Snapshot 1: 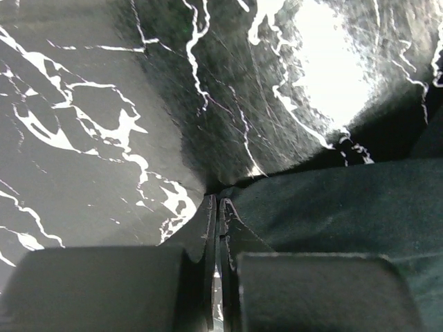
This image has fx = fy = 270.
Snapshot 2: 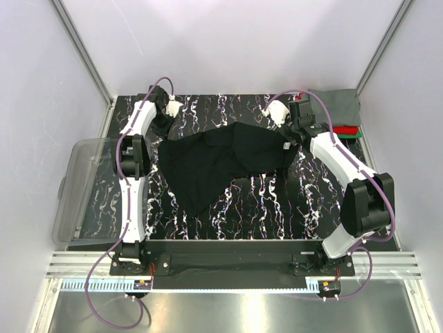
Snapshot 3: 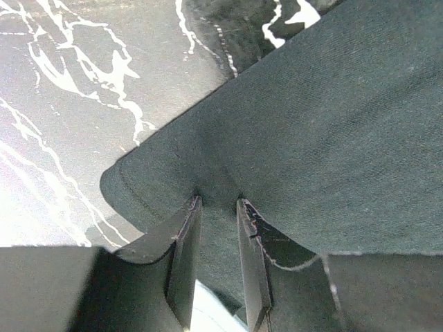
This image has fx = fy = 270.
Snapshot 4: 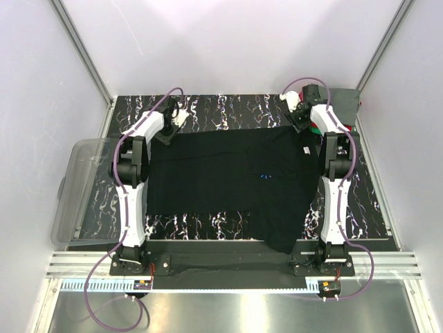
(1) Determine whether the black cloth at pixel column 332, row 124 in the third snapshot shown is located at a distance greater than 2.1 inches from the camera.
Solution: Yes.
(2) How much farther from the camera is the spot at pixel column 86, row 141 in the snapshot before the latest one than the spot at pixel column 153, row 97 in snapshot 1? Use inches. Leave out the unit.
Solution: 1.6
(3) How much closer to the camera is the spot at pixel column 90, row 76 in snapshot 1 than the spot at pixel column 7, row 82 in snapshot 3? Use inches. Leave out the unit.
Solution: 1.5
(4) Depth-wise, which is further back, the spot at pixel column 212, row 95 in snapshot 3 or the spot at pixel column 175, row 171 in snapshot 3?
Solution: spot at pixel column 175, row 171 in snapshot 3
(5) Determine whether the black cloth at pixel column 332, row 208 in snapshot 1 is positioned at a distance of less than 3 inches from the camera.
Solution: No.
